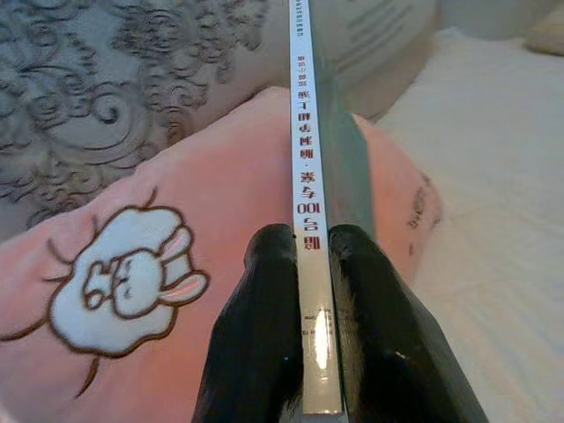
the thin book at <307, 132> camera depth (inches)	4.7
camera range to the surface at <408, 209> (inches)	12.5
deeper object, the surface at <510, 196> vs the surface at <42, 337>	surface at <510, 196>
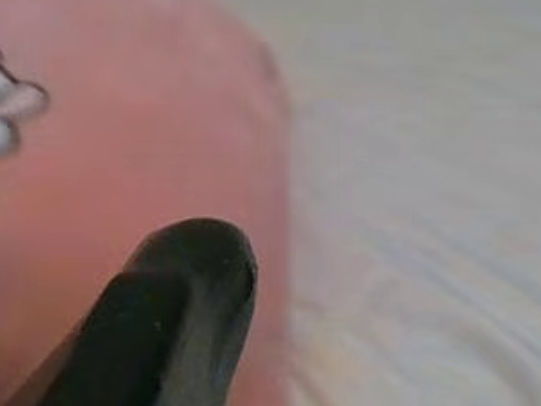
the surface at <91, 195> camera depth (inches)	11.0
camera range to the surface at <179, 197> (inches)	12.0
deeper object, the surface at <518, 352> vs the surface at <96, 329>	surface at <518, 352>
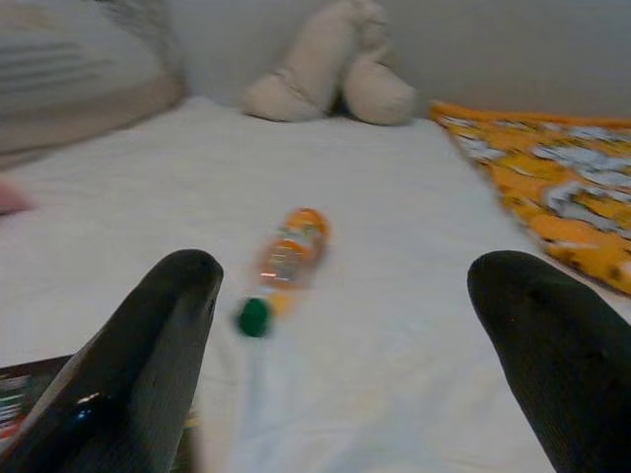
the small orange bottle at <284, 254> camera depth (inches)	16.4
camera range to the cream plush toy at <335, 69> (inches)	41.9
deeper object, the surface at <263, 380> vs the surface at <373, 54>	surface at <373, 54>
